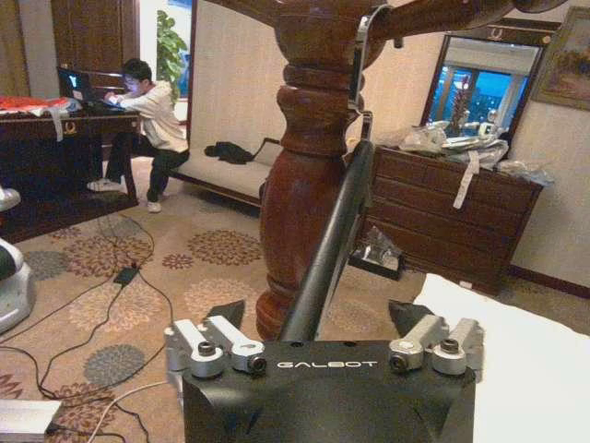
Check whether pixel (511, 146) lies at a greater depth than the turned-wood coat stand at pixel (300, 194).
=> yes
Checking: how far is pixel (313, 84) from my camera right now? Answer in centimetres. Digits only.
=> 28.8
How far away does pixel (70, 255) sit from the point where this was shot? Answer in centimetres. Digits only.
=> 233.6
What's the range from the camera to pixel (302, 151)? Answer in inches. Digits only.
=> 12.1
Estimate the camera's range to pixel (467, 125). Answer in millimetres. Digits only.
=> 2944
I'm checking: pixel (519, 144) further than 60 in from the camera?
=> yes
